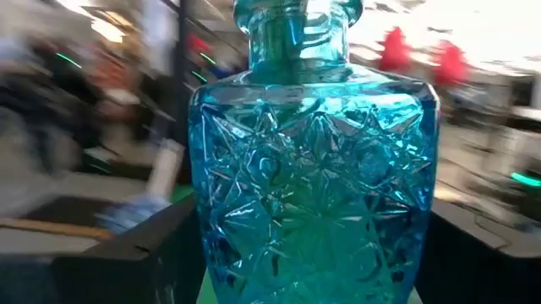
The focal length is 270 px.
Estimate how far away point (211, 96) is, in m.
0.07
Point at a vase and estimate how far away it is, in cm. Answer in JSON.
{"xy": [314, 127], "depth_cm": 6.5}
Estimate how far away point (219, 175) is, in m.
0.07
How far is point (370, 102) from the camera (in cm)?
6.5
